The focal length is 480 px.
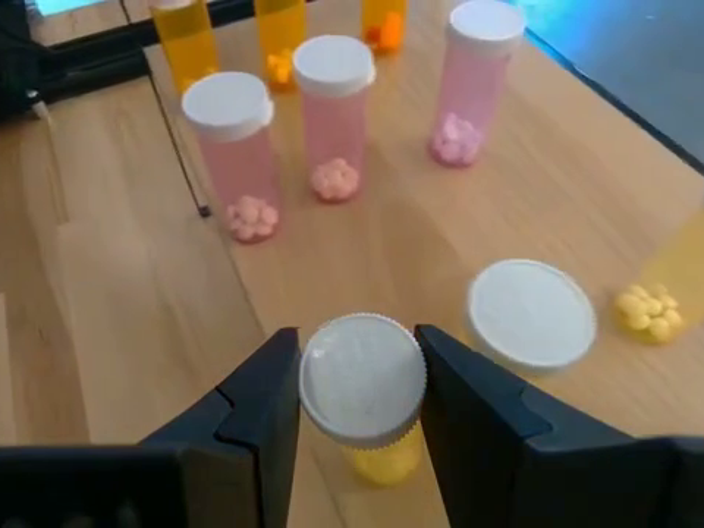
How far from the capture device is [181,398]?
0.301 meters

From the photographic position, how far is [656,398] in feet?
0.519

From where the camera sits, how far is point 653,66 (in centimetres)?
192.2

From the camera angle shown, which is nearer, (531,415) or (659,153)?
(531,415)

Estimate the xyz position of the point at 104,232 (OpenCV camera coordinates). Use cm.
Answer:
(-20.2, -2.6, 37.4)

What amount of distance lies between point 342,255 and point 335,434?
10.4 cm

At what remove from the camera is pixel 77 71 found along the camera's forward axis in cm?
47.0

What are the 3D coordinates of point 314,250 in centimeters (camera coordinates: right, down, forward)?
(-1.5, -0.6, 18.8)

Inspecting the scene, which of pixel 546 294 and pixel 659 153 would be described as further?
pixel 659 153

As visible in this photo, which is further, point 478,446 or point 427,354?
point 427,354

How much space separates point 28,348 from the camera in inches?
12.43

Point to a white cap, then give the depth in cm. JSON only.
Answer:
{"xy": [361, 377], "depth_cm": 9.4}

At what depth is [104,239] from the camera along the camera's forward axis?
0.370 m

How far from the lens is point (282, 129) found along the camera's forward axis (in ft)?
0.745

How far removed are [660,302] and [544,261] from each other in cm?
3.9

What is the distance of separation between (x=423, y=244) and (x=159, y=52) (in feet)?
0.631

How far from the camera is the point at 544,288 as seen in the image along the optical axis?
0.354ft

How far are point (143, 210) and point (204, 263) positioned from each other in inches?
3.19
